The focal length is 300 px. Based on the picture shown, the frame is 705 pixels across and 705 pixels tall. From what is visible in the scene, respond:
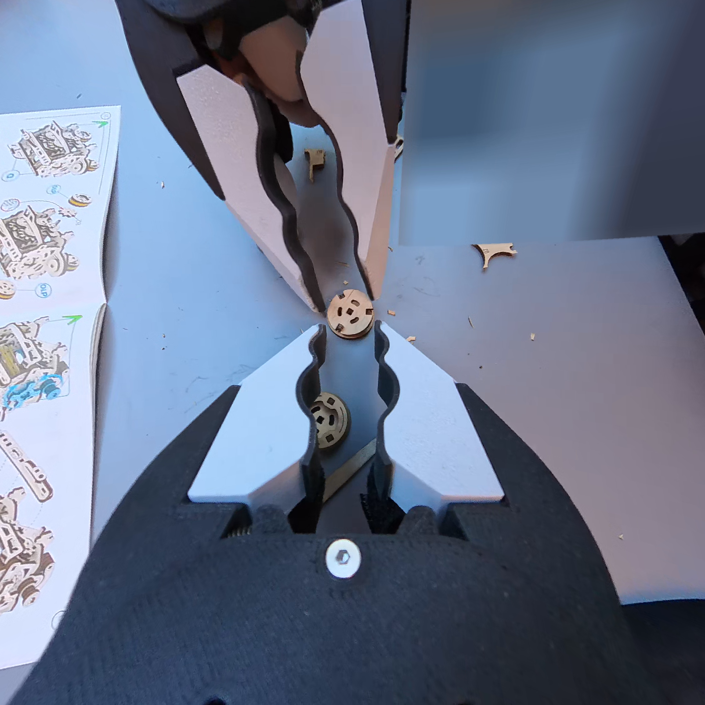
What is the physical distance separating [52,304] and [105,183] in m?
0.08

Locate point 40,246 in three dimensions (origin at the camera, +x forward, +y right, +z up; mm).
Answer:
(165, -174, 59)

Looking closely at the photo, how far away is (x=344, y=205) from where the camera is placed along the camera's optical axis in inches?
4.87

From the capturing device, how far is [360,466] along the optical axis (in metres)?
0.14

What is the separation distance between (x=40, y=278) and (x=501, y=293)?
25.6 centimetres

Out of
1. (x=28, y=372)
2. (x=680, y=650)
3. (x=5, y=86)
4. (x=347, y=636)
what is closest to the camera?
(x=347, y=636)

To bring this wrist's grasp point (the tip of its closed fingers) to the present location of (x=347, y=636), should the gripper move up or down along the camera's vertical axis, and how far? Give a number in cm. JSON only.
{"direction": "down", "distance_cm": 5.5}

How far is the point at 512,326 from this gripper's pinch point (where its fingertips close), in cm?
9.1

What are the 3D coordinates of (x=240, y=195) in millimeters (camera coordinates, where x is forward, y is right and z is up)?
(123, -47, 65)

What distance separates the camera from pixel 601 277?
6.96 inches

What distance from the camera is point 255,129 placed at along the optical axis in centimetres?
11.2

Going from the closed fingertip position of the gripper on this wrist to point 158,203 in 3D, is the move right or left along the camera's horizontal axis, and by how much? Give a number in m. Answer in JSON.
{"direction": "left", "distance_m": 0.119}

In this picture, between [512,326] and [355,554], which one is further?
[512,326]

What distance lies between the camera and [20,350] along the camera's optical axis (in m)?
0.15

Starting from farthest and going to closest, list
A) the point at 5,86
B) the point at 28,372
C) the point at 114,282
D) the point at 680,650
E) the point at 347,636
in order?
1. the point at 5,86
2. the point at 114,282
3. the point at 28,372
4. the point at 680,650
5. the point at 347,636

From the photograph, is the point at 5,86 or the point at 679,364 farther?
the point at 5,86

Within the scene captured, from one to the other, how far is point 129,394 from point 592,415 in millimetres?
236

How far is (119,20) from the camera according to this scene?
23.1 centimetres

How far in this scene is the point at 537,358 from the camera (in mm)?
161

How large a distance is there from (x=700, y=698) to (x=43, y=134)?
42.9 centimetres

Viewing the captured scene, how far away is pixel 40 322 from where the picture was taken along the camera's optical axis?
15.3 centimetres

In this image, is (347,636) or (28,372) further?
(28,372)

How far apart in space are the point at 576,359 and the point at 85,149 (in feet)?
1.07

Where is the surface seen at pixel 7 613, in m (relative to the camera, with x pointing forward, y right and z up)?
(0.120, -0.139, -0.106)

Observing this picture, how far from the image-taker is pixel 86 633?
0.149ft

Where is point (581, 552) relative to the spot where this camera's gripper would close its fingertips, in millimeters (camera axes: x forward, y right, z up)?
(-99, 43, -51)

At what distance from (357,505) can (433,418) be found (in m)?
0.08
